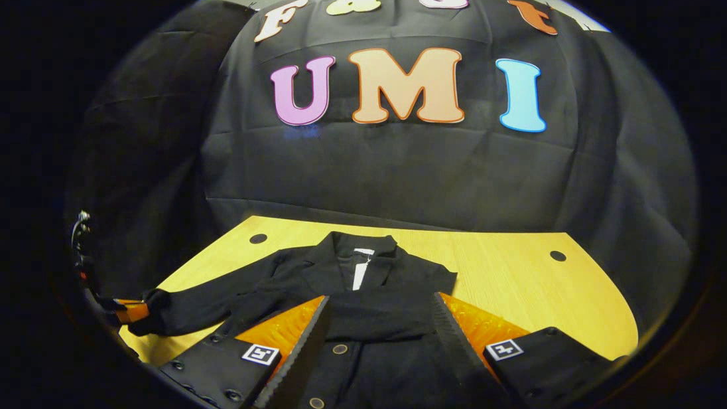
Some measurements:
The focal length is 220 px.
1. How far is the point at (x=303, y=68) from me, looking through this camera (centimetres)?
Around 64.6 centimetres
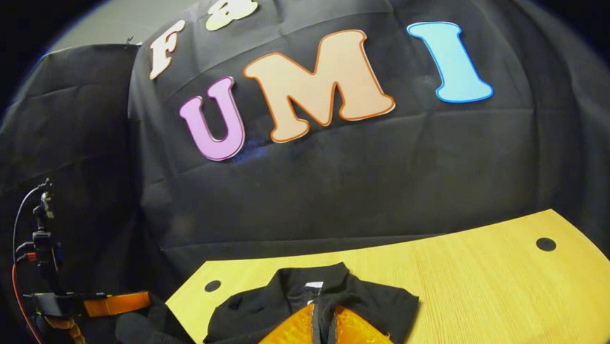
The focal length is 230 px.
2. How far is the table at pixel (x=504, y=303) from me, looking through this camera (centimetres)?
Around 21.0 centimetres
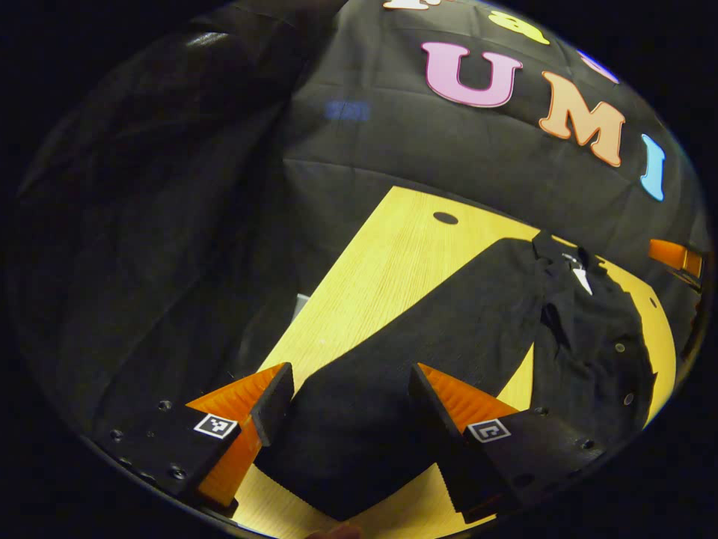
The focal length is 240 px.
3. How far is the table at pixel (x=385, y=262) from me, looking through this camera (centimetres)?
Around 28.6 centimetres
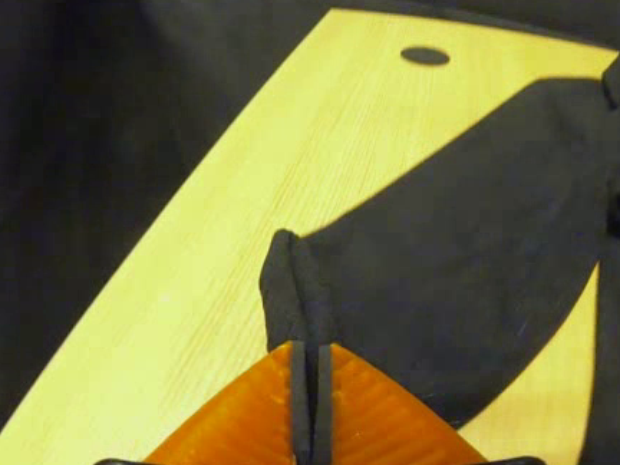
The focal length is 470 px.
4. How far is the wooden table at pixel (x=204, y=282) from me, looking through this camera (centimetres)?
Around 22.2 centimetres
